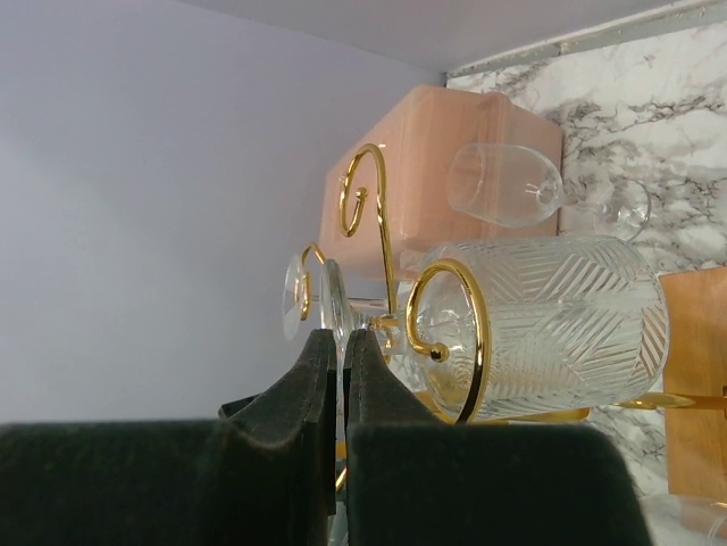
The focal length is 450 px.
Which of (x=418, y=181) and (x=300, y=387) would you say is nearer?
(x=300, y=387)

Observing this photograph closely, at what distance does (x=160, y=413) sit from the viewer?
972mm

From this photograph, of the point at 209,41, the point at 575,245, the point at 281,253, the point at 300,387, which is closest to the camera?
the point at 300,387

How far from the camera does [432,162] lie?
1.628 ft

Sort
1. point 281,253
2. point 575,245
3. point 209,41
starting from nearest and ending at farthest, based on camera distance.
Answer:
point 575,245 → point 209,41 → point 281,253

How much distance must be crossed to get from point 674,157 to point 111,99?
87.2 cm

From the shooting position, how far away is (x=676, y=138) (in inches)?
16.77

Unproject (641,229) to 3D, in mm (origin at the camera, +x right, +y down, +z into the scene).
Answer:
(279, -47, 449)

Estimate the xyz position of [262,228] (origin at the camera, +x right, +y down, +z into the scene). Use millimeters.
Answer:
(-217, -99, 938)

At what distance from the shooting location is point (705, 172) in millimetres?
395

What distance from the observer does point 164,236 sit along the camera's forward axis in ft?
2.90

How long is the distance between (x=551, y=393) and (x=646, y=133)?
415 mm

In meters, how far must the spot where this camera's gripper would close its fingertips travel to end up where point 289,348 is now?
0.91

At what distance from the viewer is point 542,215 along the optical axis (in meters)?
0.43

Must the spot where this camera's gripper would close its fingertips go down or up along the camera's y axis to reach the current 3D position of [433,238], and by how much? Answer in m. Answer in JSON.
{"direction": "up", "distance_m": 0.061}

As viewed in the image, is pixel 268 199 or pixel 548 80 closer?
pixel 548 80

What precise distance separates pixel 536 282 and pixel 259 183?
82.0 centimetres

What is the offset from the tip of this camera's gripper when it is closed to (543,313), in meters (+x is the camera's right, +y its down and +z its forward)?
(0.071, -0.006, 0.014)

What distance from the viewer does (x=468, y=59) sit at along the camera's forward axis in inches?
32.19

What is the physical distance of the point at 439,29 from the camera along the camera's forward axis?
0.70m

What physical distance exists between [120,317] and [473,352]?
914mm

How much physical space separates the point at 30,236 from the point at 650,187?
3.215 ft

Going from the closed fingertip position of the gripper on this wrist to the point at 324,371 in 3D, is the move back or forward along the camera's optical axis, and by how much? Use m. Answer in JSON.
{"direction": "back", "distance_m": 0.050}

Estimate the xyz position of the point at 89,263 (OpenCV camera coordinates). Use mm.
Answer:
(-537, -23, 855)

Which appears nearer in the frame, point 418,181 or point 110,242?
point 418,181

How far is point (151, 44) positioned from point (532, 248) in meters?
0.87

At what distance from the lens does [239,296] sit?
960 mm
